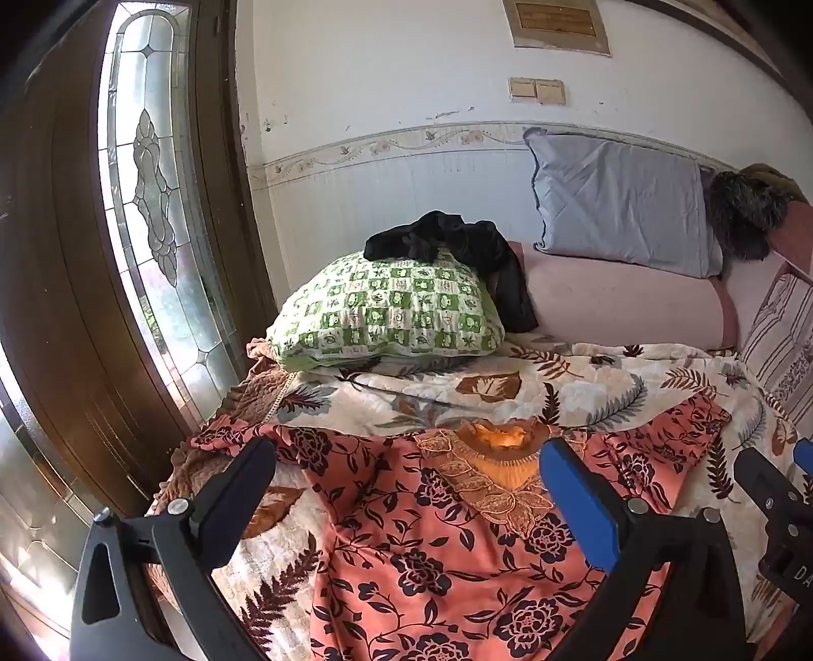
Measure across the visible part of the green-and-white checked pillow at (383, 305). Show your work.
True size ~ 22.0 cm
Edges: (380, 260), (387, 355)
Size in pixels = sqrt((387 - 380)**2 + (355 - 260)**2) = 95 px
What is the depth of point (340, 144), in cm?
89.3
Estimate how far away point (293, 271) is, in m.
1.225
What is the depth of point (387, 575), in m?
0.292
